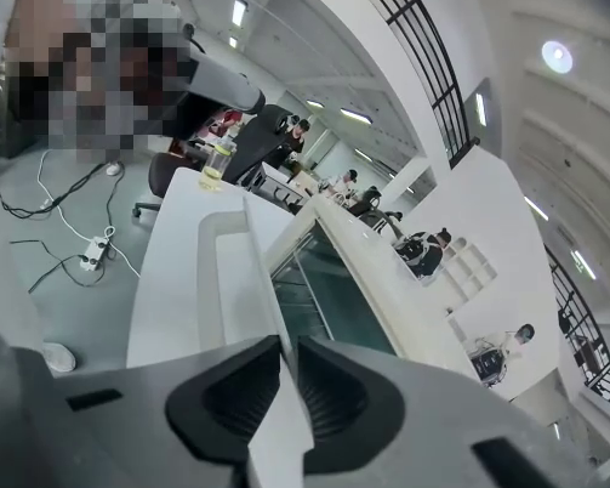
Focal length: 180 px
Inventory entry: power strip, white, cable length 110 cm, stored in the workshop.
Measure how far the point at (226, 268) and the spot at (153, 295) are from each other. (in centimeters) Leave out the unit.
16.9
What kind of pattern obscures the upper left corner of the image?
A blocky, pixelated mosaic pattern obscures that corner.
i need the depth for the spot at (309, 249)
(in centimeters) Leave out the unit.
28.7
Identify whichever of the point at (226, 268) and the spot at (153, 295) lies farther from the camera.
point at (226, 268)
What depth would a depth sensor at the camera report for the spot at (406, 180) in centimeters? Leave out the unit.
307.1
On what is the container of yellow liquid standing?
The container of yellow liquid is standing on a white tabletop.
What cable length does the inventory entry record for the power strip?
The inventory entry records a cable length of 110 cm.
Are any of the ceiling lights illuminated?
Yes, several of the ceiling lights are illuminated.
